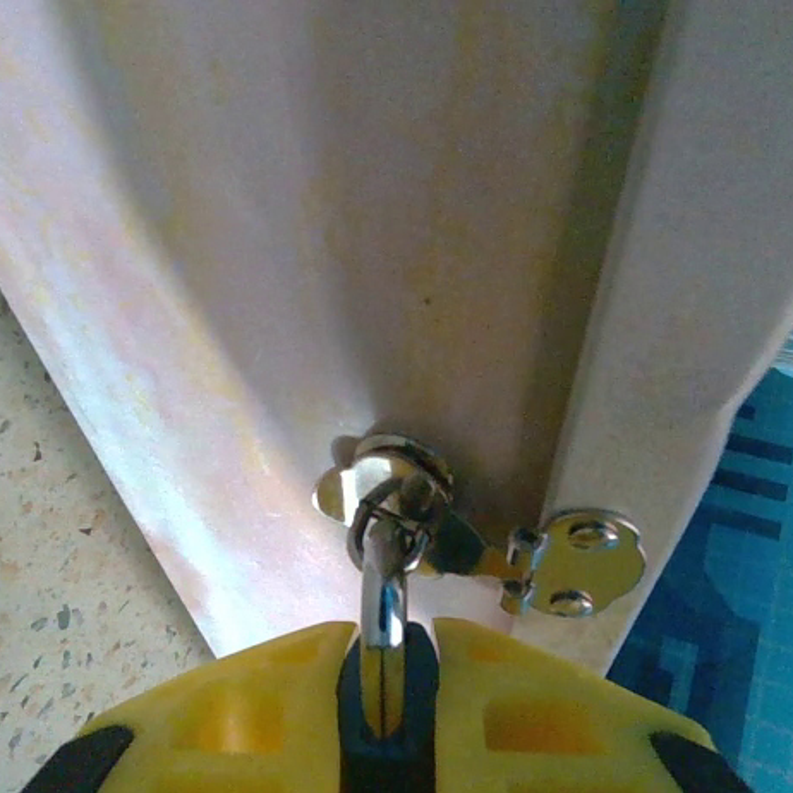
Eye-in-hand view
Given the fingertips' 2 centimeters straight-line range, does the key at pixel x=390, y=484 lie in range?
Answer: No.
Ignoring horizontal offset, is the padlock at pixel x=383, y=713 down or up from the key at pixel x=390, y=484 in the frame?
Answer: Down.
